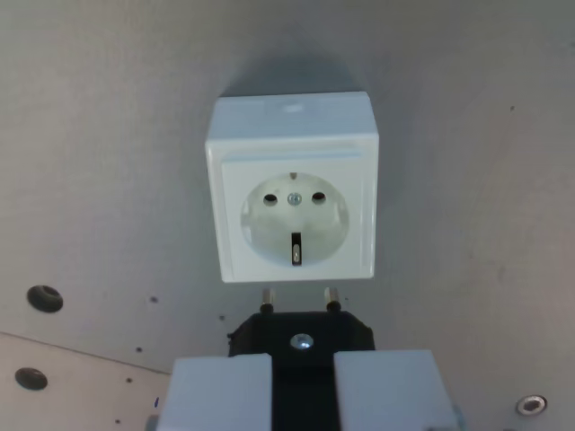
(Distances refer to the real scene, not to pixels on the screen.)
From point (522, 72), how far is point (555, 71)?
1.3 centimetres

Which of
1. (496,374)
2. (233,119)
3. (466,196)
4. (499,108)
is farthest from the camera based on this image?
(496,374)

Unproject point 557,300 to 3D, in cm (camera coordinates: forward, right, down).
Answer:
(27.9, 13.6, 4.1)

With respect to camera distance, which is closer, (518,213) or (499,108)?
(499,108)

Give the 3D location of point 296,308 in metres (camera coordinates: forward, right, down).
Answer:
(0.282, 0.003, 0.046)

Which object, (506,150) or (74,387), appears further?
(74,387)

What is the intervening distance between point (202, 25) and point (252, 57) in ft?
0.074

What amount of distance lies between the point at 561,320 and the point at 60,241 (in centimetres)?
25.6

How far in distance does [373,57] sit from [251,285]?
12.5 cm

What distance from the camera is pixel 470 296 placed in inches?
10.96

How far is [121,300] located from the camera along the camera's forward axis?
28.0cm

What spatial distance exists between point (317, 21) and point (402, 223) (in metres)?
0.100

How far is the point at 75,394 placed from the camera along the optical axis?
1.033ft

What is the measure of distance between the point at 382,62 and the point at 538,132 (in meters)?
0.075

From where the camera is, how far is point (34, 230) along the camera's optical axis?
0.854 feet

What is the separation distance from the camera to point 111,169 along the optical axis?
0.244 m

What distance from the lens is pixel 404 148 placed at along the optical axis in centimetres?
23.8

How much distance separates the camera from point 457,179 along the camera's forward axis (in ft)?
0.806

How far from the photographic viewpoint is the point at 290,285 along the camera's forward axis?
275mm

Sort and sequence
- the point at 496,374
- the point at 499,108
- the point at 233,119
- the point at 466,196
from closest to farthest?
1. the point at 233,119
2. the point at 499,108
3. the point at 466,196
4. the point at 496,374

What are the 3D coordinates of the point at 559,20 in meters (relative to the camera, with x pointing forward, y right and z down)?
(0.212, 0.104, -0.078)

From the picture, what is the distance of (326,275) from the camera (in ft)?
0.694

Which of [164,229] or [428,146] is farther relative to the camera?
[164,229]
